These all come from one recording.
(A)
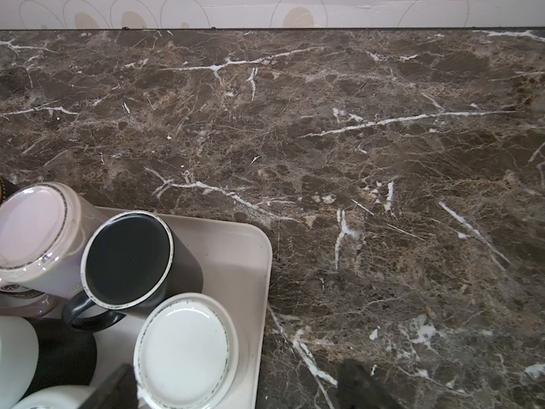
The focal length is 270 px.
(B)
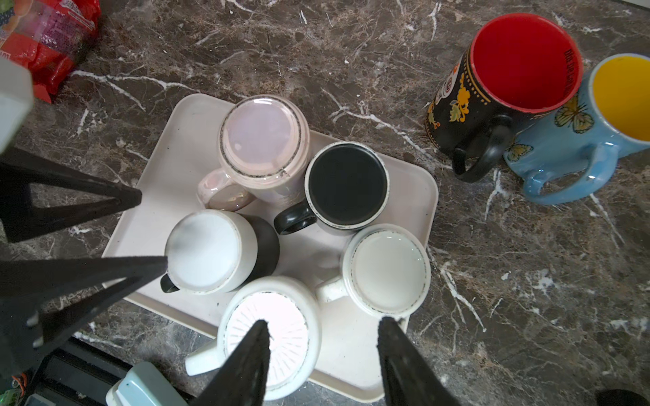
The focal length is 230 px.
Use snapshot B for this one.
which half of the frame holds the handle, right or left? right
